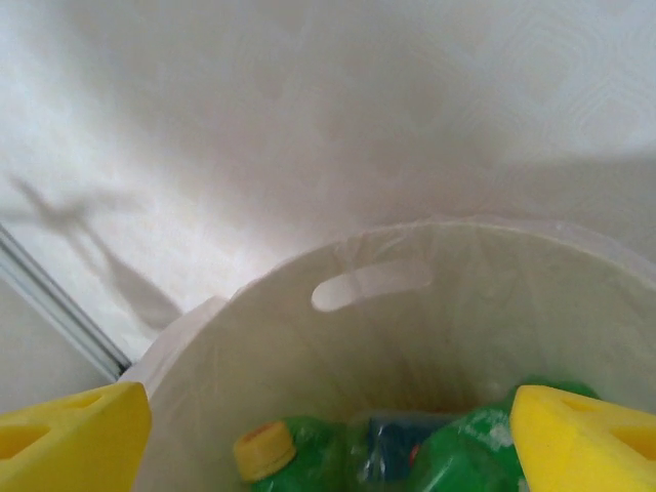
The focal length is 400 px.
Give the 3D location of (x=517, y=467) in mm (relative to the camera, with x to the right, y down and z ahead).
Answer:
(91, 105, 192)

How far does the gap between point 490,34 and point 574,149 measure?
8.2 centimetres

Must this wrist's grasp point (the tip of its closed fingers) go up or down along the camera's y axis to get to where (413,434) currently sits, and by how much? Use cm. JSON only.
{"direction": "down", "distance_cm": 7.6}

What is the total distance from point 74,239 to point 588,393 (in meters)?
0.58

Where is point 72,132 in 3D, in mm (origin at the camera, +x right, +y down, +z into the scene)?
(-242, -110, 378)

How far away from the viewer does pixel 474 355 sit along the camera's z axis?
1.003 ft

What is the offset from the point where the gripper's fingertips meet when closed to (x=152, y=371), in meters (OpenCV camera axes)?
(-0.097, 0.031, 0.127)

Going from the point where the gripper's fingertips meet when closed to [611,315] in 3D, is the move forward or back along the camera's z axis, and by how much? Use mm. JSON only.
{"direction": "forward", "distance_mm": 101}

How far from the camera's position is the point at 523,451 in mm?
90

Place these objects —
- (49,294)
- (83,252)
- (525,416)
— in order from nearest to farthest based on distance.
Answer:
(525,416) → (83,252) → (49,294)

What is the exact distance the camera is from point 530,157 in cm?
24.1

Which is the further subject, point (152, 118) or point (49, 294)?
point (49, 294)

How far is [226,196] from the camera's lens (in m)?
0.36

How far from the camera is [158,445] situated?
8.30 inches

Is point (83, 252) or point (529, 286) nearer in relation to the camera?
point (529, 286)

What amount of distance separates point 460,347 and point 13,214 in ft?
1.96

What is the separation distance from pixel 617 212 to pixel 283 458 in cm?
24.3

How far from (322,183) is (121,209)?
0.25 metres

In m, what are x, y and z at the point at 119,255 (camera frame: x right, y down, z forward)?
(-0.264, 0.008, 0.508)

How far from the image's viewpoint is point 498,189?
0.26m

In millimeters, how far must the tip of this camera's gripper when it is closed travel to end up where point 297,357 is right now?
211

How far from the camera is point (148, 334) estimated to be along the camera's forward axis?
651 mm

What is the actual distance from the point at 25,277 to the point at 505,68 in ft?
2.40

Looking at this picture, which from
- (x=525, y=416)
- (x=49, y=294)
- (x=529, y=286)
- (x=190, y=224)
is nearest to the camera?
(x=525, y=416)

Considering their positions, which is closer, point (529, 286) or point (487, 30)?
point (487, 30)

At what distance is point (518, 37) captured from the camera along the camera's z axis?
20.3 cm

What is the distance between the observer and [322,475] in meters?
0.21
